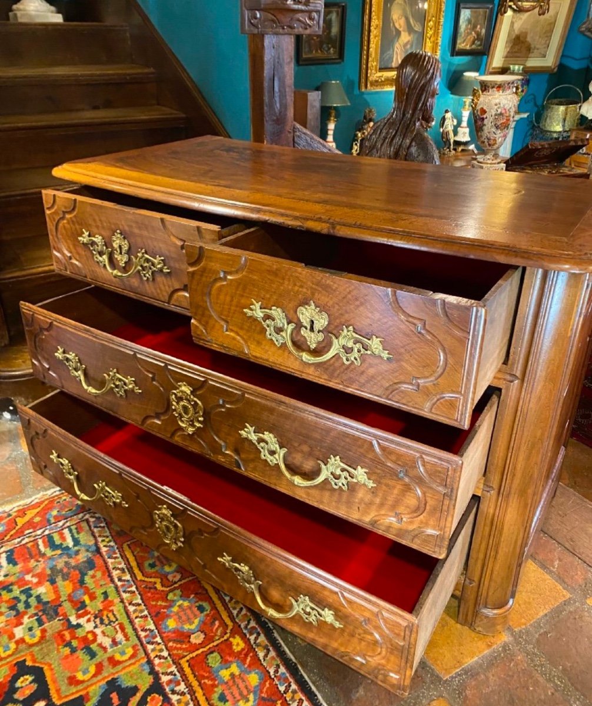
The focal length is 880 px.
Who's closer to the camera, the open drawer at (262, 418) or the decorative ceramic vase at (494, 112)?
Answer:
the open drawer
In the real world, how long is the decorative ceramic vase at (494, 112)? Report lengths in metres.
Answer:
0.42 m
